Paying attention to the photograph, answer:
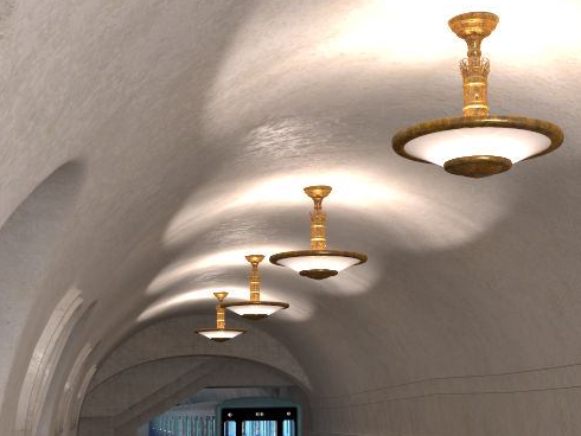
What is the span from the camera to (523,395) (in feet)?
40.7

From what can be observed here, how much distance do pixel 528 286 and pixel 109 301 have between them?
4769mm

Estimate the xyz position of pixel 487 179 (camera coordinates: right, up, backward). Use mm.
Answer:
(1782, 350, -9412)

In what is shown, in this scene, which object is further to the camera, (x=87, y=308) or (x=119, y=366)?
(x=119, y=366)

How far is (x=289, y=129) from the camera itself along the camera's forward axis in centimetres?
825

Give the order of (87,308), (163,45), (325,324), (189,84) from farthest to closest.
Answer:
1. (325,324)
2. (87,308)
3. (189,84)
4. (163,45)

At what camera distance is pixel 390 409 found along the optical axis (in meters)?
18.5

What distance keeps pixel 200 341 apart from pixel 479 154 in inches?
764

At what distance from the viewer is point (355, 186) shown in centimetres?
1082

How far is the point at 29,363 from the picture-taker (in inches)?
278

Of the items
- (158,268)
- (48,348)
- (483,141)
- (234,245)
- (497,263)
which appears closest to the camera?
(483,141)

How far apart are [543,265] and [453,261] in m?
1.90

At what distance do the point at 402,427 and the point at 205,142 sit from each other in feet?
37.9

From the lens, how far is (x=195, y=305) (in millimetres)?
22336

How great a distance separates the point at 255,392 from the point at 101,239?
1081 inches

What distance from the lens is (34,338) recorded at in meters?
6.87

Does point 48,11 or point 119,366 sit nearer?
point 48,11

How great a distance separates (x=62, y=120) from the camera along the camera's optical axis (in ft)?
12.7

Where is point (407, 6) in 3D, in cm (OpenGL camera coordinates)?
(66, 118, -592)

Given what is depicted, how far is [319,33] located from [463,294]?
731cm

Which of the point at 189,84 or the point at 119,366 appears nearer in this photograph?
the point at 189,84

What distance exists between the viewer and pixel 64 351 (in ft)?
38.2

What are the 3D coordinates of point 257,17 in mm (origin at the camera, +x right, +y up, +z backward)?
(-151, 958, -5112)
